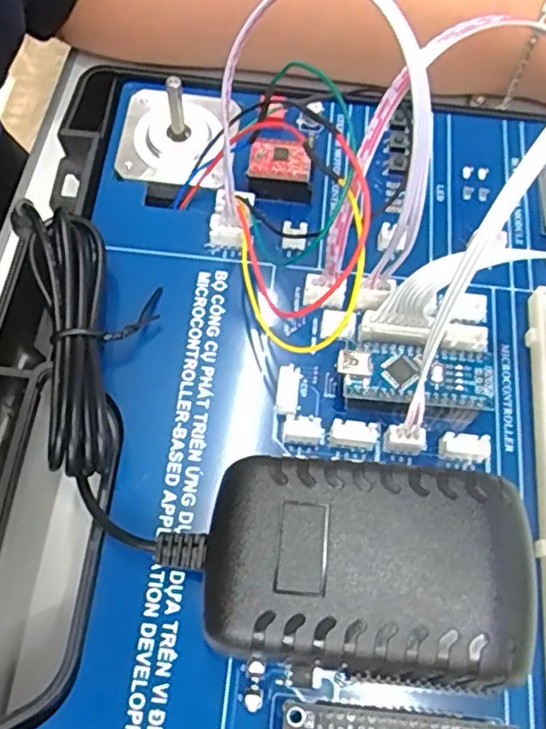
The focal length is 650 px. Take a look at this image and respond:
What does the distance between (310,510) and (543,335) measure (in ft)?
0.331

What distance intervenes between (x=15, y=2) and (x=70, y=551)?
20.4 centimetres

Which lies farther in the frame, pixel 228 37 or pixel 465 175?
pixel 228 37

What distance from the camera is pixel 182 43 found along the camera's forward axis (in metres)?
0.274

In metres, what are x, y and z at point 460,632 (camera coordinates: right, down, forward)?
(0.041, 0.059, 0.138)

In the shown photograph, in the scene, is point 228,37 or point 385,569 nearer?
point 385,569

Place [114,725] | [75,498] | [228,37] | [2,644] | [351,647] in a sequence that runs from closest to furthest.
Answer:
[351,647], [114,725], [2,644], [75,498], [228,37]

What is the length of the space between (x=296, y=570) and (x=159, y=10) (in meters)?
0.233

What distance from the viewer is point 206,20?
0.268m

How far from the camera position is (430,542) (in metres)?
0.147

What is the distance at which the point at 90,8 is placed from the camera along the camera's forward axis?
279 mm

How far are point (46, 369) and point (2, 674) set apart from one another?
0.097 meters

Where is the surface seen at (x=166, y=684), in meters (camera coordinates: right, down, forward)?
(-0.028, 0.084, 0.164)

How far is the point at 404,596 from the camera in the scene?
0.141 metres

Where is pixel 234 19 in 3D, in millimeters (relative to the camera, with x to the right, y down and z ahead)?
(-15, -136, 267)

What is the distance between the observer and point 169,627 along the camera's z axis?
0.170m

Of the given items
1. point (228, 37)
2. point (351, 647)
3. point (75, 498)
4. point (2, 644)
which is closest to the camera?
point (351, 647)

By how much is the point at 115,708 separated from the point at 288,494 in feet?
0.243

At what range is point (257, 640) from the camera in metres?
0.143

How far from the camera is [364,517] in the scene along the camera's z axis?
150mm

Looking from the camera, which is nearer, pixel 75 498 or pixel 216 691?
pixel 216 691

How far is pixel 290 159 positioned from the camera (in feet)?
0.733
